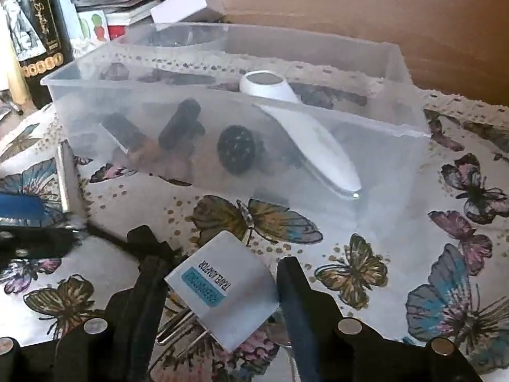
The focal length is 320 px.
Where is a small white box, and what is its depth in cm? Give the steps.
Pixel: (229, 290)
Opposite edges: (196, 316), (259, 260)
Size in the image = sqrt((259 - 196)^2 + (316 - 260)^2) = 84 px
Real size ≈ 2.8 cm
Depth = focal length * real size / size in the image = 320 * 2.8 / 84 = 10.7 cm
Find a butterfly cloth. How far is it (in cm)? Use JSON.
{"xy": [485, 264], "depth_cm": 14.6}
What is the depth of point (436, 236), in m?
0.17
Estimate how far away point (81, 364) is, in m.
0.06
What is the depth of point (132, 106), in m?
0.19
